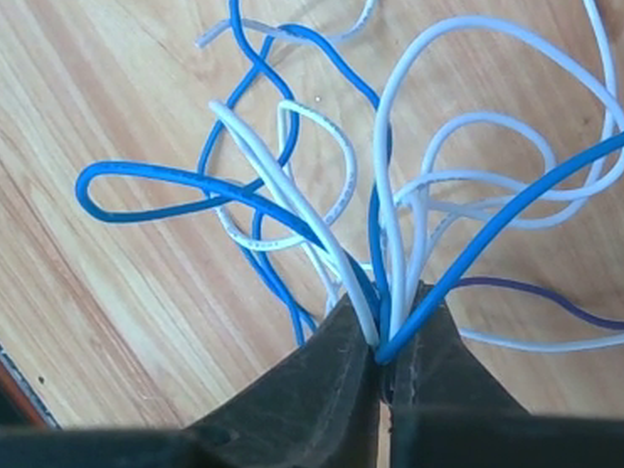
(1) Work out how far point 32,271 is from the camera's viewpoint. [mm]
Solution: Somewhere near 271 mm.
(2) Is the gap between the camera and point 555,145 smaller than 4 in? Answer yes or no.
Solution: No
